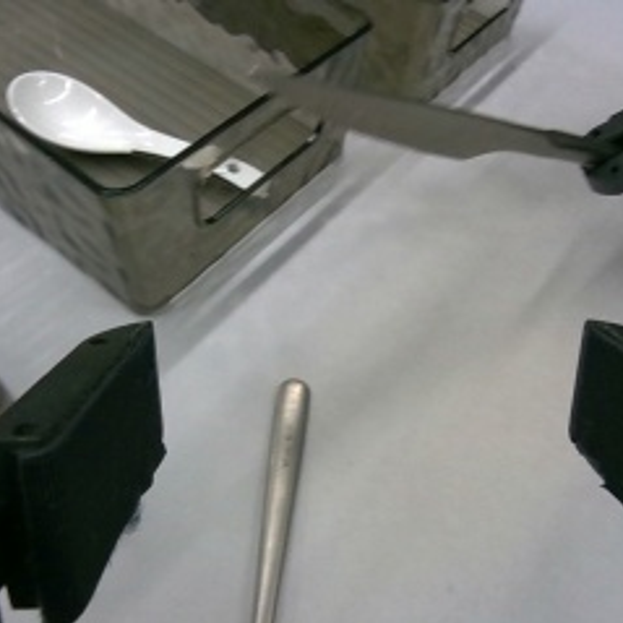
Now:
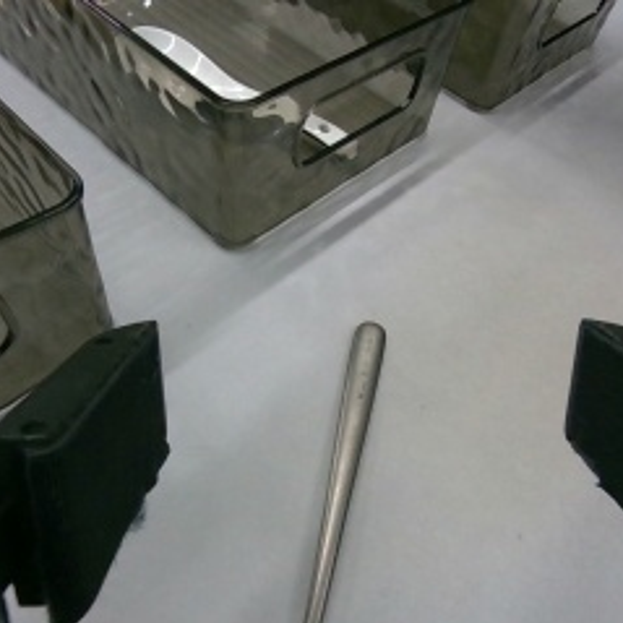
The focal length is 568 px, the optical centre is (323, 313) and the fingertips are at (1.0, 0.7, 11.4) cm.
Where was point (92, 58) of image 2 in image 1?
out of view
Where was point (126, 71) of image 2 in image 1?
[5, 147]
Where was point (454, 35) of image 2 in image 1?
[355, 65]
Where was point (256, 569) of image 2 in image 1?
out of view
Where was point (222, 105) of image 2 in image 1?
[104, 194]
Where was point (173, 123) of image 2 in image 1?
[62, 200]
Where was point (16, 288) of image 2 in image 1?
out of view
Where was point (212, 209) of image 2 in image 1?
[118, 280]
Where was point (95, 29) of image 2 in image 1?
out of view
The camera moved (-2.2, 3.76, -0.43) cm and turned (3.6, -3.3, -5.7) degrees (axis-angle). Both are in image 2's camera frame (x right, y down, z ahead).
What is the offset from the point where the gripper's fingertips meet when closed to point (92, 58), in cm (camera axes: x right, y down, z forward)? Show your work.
Match in image 1: out of view, so can't triangulate
Estimated depth: about 24.2 cm
Right of the camera = (x - centre x) * depth / focal length = (92 - 323) * 24.2 / 568 = -9.8 cm
Down from the camera = (y - centre y) * depth / focal length = (58 - 313) * 24.2 / 568 = -10.9 cm
Offset = (right, down, depth) - fingertips = (-9.8, -10.9, 24.2) - (1.0, 0.7, 11.4) = (-10.8, -11.6, 12.8) cm
Would the fingertips close on that exact spot? no
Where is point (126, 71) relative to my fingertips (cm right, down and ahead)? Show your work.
Match in image 1: (5, 147)
Lens distortion: small
With the camera's turn undone = (5, 147) rotated by (-3.6, 3.3, 5.7) degrees = (67, 162)
Shift in y = 162 - 71 = 91 px
Pixels from centre = 162 - 313 = -151 px
Depth = (focal length * move down - pixels from centre * move ahead) / shift = (568 * 3.76 - (-151) * (-0.43)) / 91 = (2135.68 - 64.93) / 91 = 2070.75 / 91 = 22.8 cm
Right of the camera = (x - centre x) * depth / focal length = (126 - 323) * 22.8 / 568 = -7.9 cm
Down from the camera = (y - centre y) * depth / focal length = (71 - 313) * 22.8 / 568 = -9.7 cm
Offset = (right, down, depth) - fingertips = (-7.9, -9.7, 22.8) - (1.0, 0.7, 11.4) = (-8.9, -10.4, 11.4) cm
Would the fingertips close on that exact spot? no
